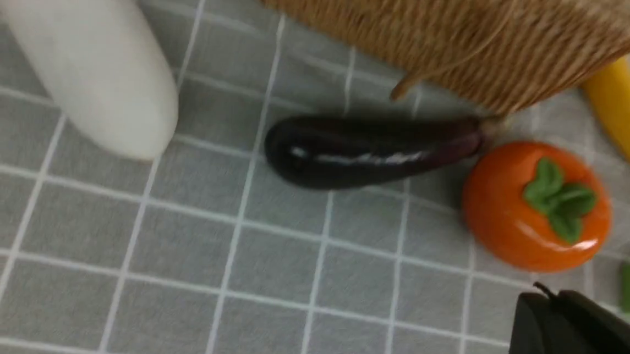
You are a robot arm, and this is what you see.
Which side should I shove the persimmon from, right or left, so it slides out of the frame across the more distant side edge?
right
On a centred gripper, which side is a bumper pad against the persimmon least needed, left or right?
left
